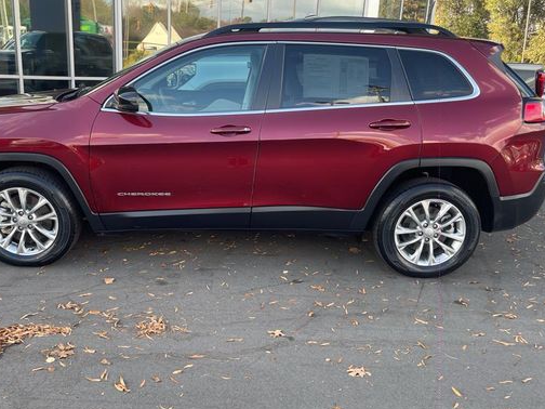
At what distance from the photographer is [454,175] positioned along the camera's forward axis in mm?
4533

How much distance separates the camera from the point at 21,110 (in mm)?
4154

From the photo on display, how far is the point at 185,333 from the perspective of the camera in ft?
11.4

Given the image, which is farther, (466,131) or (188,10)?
(188,10)

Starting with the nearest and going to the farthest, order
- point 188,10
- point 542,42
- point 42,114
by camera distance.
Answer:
point 42,114, point 188,10, point 542,42

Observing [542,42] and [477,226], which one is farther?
[542,42]

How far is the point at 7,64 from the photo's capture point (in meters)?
10.2

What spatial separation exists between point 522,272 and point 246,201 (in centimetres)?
240

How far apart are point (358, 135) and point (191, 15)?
31.1 feet

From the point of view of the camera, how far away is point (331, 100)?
4.23m

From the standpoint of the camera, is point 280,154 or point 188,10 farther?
point 188,10

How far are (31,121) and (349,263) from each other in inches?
109

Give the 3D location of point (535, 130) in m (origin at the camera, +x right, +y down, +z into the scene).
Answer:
(1.97, -0.56, 4.30)

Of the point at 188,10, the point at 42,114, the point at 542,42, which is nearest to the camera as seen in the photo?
the point at 42,114

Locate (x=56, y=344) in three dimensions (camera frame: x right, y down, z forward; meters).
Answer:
(-1.28, 0.83, 3.25)

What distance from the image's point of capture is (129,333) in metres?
3.43

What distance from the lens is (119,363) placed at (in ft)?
10.2

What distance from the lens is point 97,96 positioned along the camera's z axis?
413 centimetres

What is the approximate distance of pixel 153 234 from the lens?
16.9 ft

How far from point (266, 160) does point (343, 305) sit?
1.19 m

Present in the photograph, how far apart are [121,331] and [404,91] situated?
8.75 feet

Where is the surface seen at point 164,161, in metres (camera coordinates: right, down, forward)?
(-0.80, -0.32, 4.12)

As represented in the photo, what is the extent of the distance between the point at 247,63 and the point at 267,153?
727 mm
